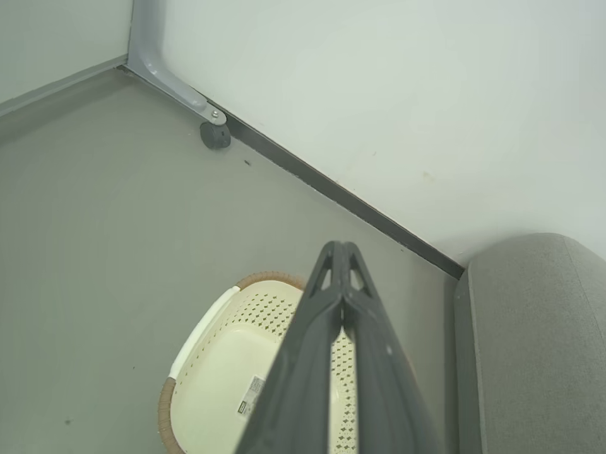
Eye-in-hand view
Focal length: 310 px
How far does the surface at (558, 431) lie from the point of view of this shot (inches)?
15.2
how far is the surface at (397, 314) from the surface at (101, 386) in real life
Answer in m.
0.573
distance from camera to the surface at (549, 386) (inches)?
17.0
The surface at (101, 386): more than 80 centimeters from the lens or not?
no
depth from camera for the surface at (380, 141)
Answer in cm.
66.8
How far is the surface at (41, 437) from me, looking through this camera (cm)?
36.1
